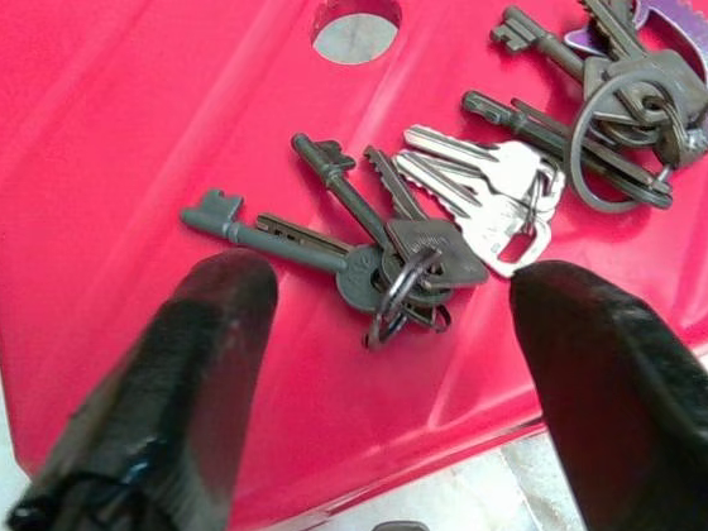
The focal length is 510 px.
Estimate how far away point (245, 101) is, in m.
0.156
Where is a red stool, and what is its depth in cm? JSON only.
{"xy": [116, 152], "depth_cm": 15.3}
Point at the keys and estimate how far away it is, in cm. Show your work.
Pixel: (470, 215)
Edges: (439, 133), (548, 242)
Apparent span = sqrt((548 - 439)^2 + (242 - 133)^2) = 154 px
Real span: about 4.3 cm
Depth = focal length * real span / apparent span = 510 * 4.3 / 154 = 14.2 cm
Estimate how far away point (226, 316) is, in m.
0.072
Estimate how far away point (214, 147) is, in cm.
15.2
